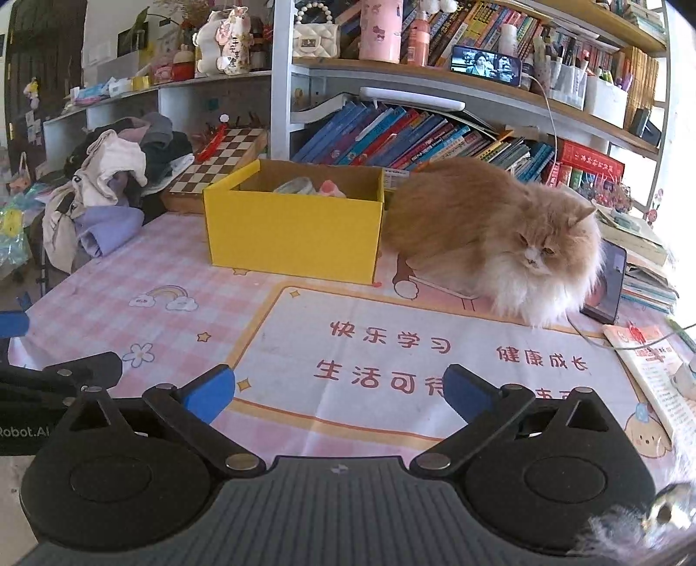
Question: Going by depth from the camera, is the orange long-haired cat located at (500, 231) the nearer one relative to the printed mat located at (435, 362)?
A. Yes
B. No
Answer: B. No

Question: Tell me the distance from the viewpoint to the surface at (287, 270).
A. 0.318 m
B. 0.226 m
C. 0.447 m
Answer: C. 0.447 m

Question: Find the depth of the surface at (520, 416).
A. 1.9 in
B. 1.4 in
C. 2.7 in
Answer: C. 2.7 in

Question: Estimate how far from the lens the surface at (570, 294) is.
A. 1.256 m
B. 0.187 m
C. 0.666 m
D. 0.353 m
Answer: D. 0.353 m

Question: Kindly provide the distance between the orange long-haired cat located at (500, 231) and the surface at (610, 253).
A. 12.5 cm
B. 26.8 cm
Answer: B. 26.8 cm

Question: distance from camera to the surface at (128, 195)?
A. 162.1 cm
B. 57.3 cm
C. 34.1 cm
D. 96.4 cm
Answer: B. 57.3 cm

